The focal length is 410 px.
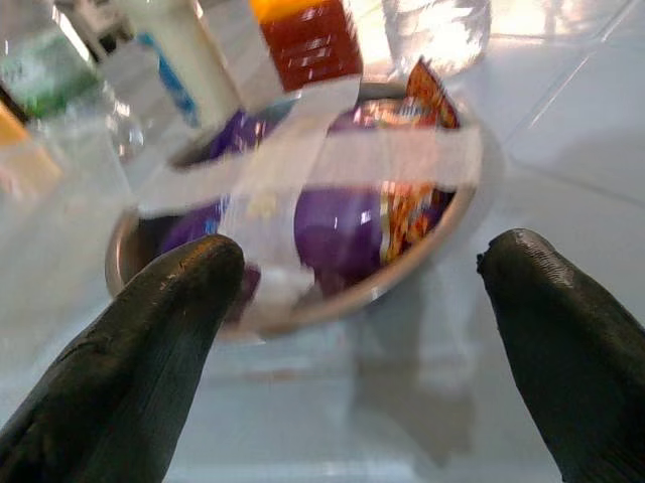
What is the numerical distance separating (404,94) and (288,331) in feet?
0.437

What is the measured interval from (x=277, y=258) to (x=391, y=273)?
0.042 meters

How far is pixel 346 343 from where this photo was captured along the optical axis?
0.143 m

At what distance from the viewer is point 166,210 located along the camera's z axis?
0.590 ft

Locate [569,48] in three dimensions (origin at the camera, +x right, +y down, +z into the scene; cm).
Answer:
(14.8, -11.3, 24.4)

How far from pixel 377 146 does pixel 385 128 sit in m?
0.013

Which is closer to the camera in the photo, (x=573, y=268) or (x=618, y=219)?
(x=573, y=268)

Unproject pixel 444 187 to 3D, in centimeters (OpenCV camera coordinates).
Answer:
(4.3, -1.7, 14.4)

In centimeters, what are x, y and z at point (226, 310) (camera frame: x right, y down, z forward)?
(-2.2, 1.7, 9.5)

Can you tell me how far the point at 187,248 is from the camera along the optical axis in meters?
0.088

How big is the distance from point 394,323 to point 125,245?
0.389 feet

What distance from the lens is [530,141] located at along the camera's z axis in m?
0.192

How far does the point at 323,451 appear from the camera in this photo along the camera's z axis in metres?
0.122

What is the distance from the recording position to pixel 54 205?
0.294m

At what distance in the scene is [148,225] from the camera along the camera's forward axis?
18.8 centimetres

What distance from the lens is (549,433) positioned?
0.076m

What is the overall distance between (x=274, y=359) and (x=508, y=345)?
83mm

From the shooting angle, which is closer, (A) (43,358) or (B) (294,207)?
(B) (294,207)

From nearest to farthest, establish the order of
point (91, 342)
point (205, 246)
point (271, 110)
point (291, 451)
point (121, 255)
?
1. point (91, 342)
2. point (205, 246)
3. point (291, 451)
4. point (121, 255)
5. point (271, 110)

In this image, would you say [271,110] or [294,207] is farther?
[271,110]

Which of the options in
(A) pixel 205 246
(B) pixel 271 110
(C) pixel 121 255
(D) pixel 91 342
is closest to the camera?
(D) pixel 91 342

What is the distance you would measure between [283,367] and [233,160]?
9.4 centimetres

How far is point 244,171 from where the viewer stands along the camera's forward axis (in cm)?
17.3
